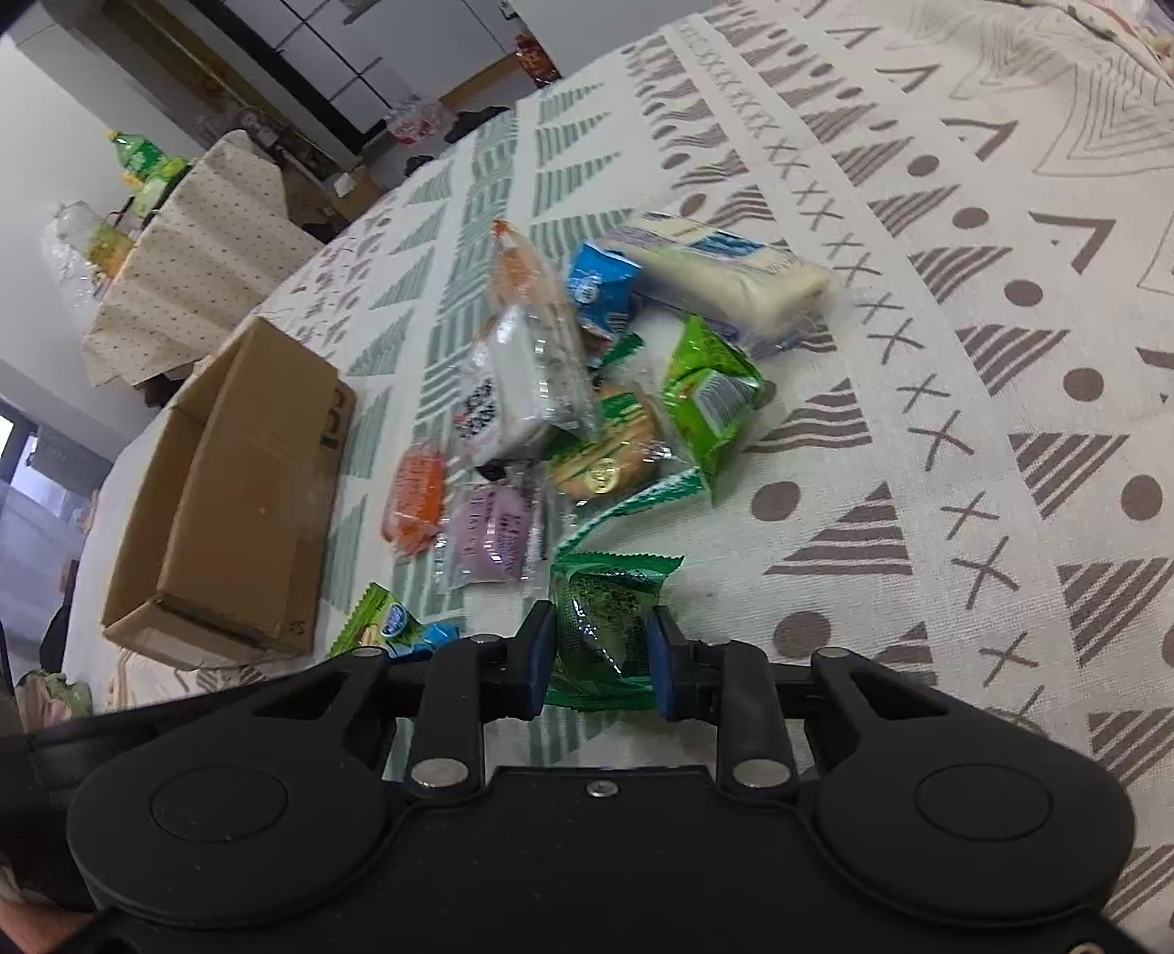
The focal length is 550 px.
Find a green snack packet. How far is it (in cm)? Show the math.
Location: (601, 594)
Endpoints: (610, 709), (617, 554)
Size in pixels = sqrt((617 - 610)**2 + (709 - 554)**2) = 155 px
Real size ~ 4.1 cm
Depth = focal length * real size / size in pixels = 550 * 4.1 / 155 = 14.5 cm
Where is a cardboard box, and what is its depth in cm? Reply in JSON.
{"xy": [218, 568], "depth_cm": 22.1}
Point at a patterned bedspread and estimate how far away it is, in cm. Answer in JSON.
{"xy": [947, 494], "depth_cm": 14.6}
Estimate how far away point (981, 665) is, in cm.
12.2
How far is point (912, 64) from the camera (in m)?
0.225
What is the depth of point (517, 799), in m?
0.053
